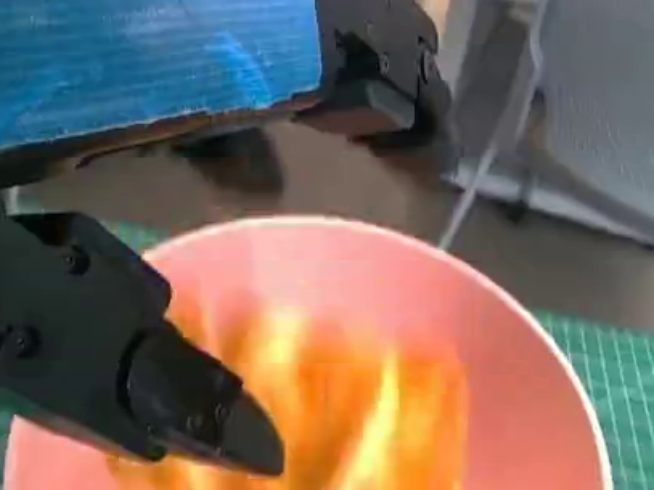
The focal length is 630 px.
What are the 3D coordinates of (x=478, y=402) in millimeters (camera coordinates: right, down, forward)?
(67, 70, 285)

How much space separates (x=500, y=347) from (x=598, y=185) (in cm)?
70.3

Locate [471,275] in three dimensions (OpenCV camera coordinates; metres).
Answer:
(0.065, 0.013, 0.284)

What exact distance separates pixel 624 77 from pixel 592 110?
61 millimetres

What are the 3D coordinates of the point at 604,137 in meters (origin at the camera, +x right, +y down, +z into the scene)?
(0.374, -0.145, 0.841)

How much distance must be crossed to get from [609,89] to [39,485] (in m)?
0.80

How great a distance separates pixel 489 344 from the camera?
0.28 meters

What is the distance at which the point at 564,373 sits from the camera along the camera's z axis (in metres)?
0.25

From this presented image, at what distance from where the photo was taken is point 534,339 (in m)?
0.27

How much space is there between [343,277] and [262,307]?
41mm

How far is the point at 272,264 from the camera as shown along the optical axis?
29.9 cm

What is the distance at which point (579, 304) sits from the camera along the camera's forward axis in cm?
130.3

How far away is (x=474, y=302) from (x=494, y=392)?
0.04 metres

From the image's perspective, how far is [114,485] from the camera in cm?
22.7

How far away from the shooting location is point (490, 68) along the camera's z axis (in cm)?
123.3

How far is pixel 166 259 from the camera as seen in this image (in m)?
0.26

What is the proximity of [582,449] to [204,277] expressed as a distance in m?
0.17

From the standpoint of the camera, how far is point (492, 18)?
1.16 meters
